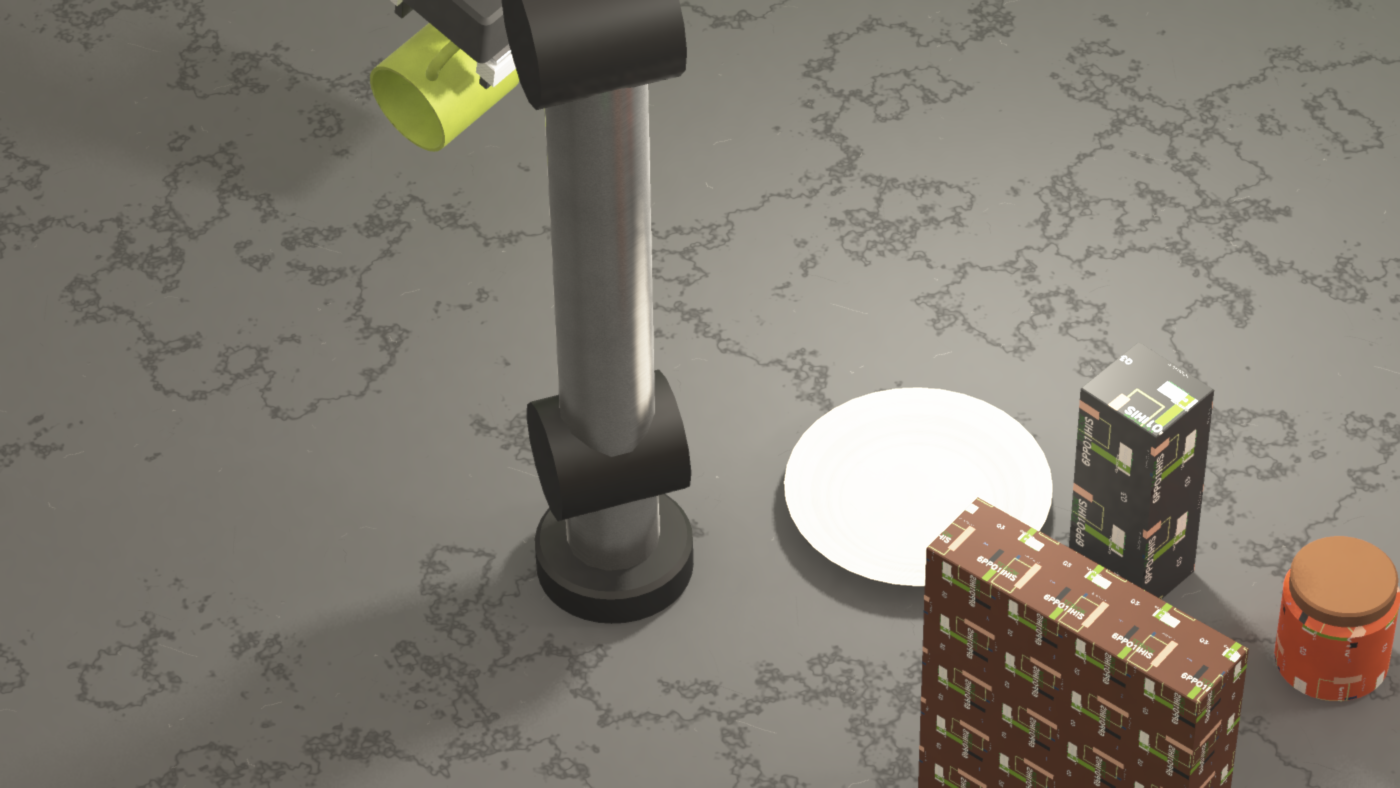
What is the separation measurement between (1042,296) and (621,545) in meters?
0.452

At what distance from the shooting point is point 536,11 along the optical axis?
92.32 inches

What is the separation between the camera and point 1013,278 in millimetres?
3000

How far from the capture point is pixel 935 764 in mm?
2594

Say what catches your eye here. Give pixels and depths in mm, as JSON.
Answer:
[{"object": "box", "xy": [1141, 470], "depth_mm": 2649}, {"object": "jar", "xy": [1337, 619], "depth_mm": 2633}]

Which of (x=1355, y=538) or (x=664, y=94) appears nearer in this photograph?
(x=1355, y=538)

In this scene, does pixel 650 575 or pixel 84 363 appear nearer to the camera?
pixel 650 575

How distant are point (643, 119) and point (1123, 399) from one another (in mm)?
426

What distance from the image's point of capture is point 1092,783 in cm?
248.2

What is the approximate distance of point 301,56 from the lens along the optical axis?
3201 mm

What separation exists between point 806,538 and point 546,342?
0.302 metres

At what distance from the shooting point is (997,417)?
286.8 cm

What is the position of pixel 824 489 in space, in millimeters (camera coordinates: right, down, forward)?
(93, 71, 2836)

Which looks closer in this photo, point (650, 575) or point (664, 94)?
point (650, 575)

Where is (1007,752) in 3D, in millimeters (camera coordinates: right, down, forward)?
(204, 238, 2526)

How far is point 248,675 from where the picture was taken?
273.6cm

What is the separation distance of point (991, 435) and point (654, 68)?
593mm

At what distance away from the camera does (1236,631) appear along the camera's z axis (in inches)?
108.06
